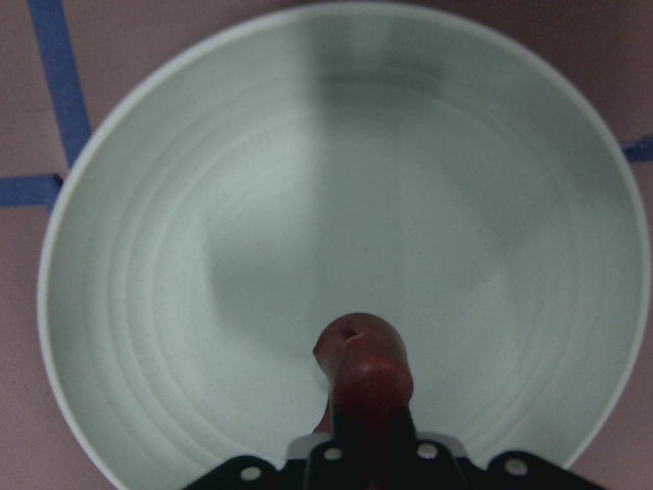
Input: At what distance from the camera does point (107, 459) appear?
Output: Looking through the camera, point (107, 459) is about 16.3 cm away.
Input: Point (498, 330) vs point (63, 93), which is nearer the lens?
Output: In the depth comparison of point (498, 330) and point (63, 93), the closer one is point (63, 93).
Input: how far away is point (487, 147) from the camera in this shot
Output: Measured from the camera, point (487, 147) is 15.6 cm away.
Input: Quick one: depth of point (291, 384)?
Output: Looking through the camera, point (291, 384) is about 18.4 cm away.
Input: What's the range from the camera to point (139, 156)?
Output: The range from the camera to point (139, 156) is 14.0 cm.
